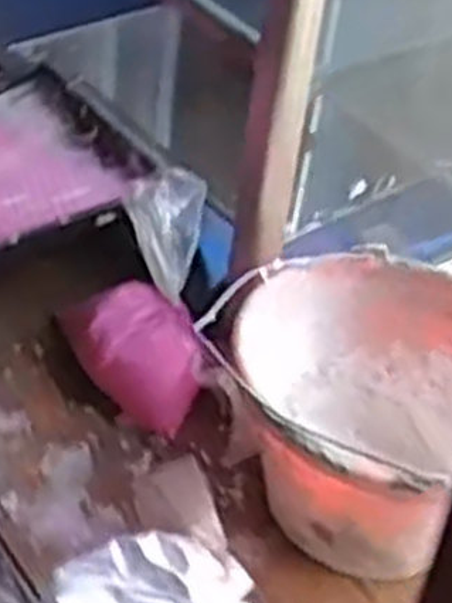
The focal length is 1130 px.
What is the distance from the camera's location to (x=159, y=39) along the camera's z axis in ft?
6.009

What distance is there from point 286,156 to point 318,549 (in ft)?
1.001

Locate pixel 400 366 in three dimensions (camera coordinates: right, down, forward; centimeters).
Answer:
(14.9, 5.4, 101.4)

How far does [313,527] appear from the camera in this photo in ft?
2.939

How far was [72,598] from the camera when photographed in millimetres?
792

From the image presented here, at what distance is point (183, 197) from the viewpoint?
42.80 inches

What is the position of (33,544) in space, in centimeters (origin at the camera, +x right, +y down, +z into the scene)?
(-15.3, 19.0, 90.6)

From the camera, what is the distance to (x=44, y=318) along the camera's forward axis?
1.110 meters

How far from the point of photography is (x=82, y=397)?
103.3cm

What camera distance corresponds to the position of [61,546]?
91.0 centimetres

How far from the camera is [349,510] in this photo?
847mm

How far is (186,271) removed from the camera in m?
1.064

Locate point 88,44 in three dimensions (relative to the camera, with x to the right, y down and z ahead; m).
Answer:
(-0.241, -0.453, 1.952)
